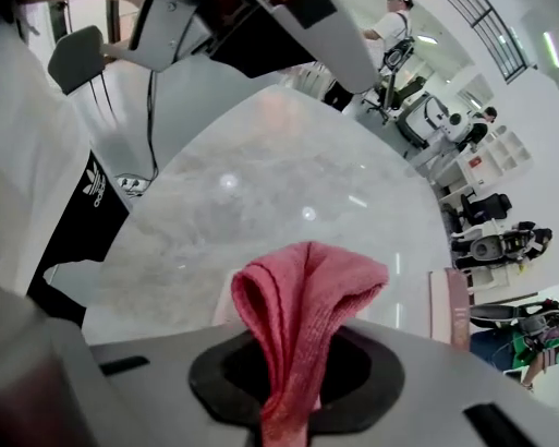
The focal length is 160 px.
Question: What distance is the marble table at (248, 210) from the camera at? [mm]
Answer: 197

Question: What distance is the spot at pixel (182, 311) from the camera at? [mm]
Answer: 136

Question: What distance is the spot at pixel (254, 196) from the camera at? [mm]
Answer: 206

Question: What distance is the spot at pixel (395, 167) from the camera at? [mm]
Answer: 372

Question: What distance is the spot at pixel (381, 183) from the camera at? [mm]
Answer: 314

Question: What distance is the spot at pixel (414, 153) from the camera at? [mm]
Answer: 2556

